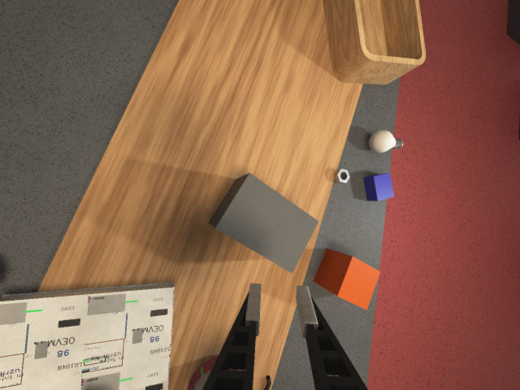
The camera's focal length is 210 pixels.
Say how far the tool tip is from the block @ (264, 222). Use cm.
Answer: 8.1 cm
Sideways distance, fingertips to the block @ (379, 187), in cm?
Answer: 16.0 cm right
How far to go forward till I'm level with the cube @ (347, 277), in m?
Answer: 0.109 m
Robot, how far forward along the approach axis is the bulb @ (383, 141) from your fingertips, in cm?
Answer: 21.0 cm
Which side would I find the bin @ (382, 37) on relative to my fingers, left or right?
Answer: Right
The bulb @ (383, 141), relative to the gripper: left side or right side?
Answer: Right
